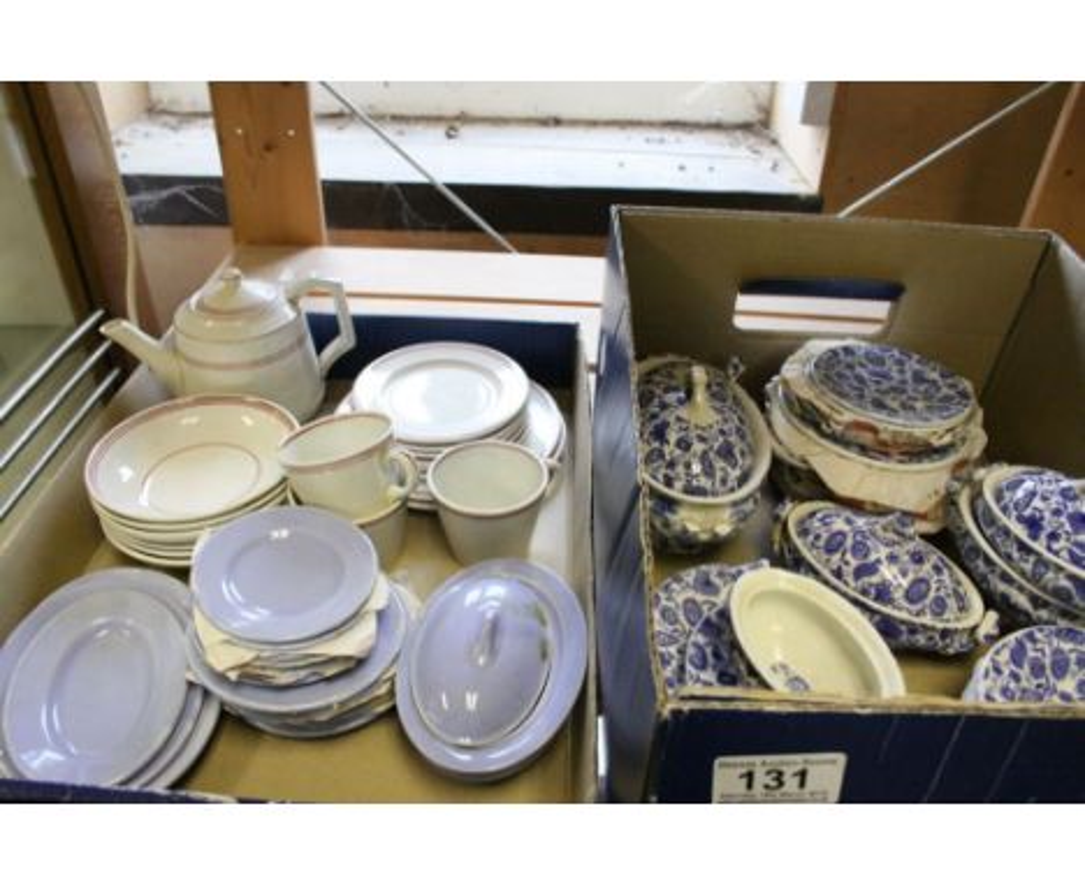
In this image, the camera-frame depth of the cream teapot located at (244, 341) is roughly 102.1 cm.
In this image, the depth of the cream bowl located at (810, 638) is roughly 87.8 cm.
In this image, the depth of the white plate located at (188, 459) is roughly 100.7 cm.
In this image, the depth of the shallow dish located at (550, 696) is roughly 82.9 cm.
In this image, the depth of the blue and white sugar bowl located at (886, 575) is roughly 90.4 cm.
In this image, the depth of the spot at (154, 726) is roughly 81.8 cm.
